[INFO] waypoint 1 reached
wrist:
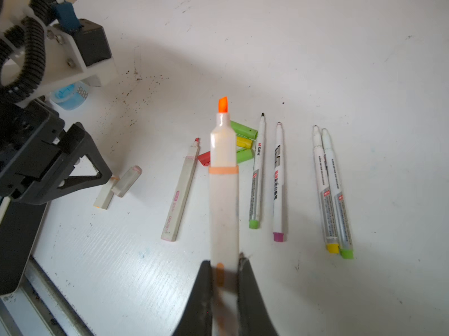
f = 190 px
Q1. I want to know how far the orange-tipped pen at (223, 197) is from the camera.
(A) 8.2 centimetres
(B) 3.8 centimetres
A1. (A)

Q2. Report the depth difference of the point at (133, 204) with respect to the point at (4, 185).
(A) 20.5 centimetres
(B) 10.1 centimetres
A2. (B)

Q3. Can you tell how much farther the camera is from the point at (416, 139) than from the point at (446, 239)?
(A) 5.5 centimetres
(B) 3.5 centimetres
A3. (B)

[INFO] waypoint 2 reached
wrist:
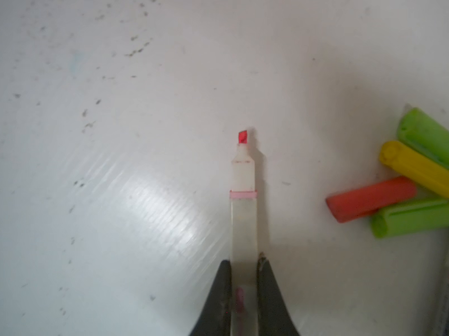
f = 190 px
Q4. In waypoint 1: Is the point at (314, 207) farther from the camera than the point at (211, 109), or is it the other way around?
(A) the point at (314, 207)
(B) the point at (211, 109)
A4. (B)

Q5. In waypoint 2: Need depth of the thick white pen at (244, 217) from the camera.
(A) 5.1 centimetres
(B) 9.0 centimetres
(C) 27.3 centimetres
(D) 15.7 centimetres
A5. (B)

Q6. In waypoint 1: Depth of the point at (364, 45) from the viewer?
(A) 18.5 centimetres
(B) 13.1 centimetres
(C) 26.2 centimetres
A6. (C)

